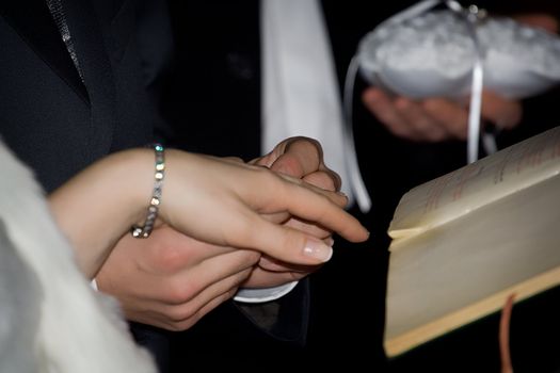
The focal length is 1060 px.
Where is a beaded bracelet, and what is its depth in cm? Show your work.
Location: (155, 196)
Edge pixels: (143, 238), (162, 146)
Size in the image = √((162 − 143)² + (238 − 146)²) = 94 px
Actual size ≈ 5.7 cm
Distance = focal length × actual size / size in the image = 1060 × 5.7 / 94 = 64.3 cm
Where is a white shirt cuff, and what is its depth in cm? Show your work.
Location: (264, 293)
Edge pixels: (234, 298), (294, 287)
Size in the image = √((294 − 234)² + (298 − 287)²) = 61 px
Actual size ≈ 4.8 cm
Distance = focal length × actual size / size in the image = 1060 × 4.8 / 61 = 83.4 cm
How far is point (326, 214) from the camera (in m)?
0.659
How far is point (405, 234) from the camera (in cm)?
66.5
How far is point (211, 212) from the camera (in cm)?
63.1
